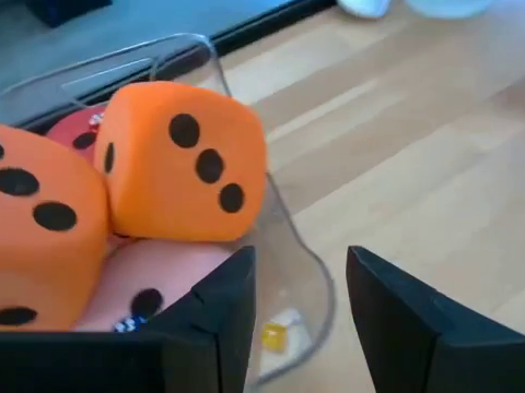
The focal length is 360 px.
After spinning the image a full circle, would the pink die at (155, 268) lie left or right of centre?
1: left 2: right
1
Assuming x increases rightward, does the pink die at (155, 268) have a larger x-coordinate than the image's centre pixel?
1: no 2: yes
1
